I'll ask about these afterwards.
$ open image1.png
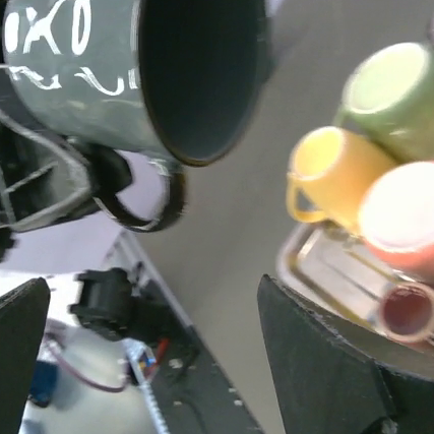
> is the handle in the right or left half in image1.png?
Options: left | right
right
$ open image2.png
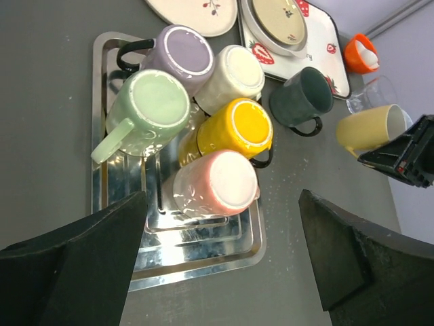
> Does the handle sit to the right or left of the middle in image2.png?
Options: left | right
left
